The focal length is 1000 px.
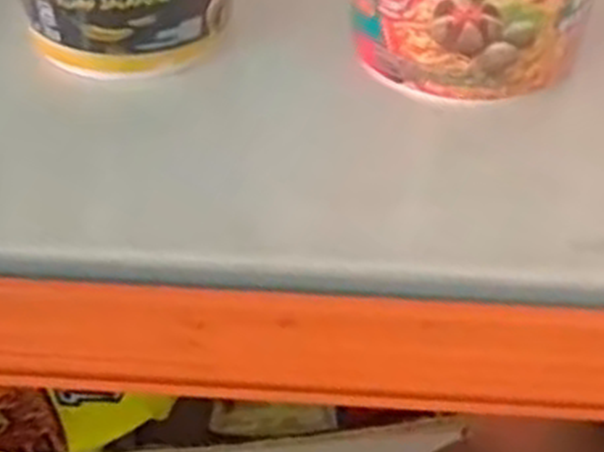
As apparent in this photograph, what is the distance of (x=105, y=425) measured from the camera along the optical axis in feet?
1.719

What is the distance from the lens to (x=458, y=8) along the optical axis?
1.055 feet

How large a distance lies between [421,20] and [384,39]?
20 millimetres

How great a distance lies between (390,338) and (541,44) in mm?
117

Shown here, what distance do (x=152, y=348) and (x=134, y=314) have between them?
13 millimetres

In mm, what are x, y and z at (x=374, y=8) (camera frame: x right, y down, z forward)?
(25, -75, 343)

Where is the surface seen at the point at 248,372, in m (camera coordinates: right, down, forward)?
(-0.016, 0.044, 0.301)

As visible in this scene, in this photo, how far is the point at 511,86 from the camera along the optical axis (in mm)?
344

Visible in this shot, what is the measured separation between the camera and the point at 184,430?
0.619 m

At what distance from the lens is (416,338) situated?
289 mm

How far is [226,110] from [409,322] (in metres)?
0.119

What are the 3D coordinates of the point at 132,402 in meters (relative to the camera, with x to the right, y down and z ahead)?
(-0.089, 0.093, 0.526)

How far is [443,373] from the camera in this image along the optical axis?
0.964 feet

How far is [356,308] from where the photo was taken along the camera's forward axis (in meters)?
0.290

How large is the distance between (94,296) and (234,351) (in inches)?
1.75

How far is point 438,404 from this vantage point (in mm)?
297

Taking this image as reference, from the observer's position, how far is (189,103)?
367 millimetres
